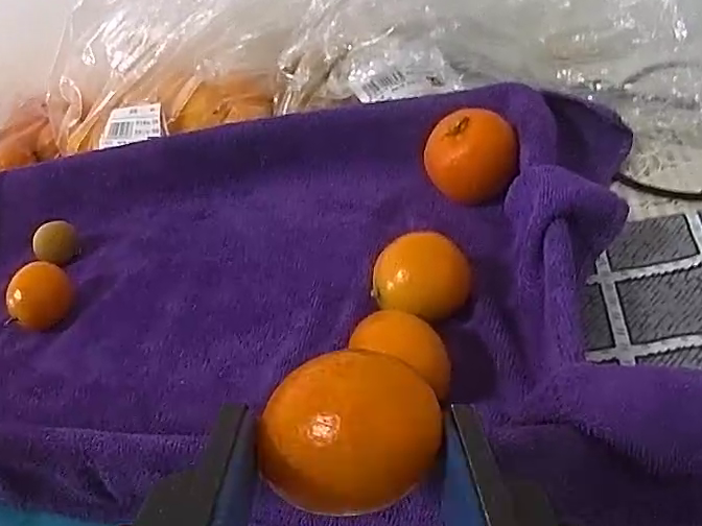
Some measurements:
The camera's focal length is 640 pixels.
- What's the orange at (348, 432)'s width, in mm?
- Around 32 mm.
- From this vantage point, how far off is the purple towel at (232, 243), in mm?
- Around 302 mm.
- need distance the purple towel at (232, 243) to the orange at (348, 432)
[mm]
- Around 208 mm.
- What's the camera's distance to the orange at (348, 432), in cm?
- Around 10.4 cm.
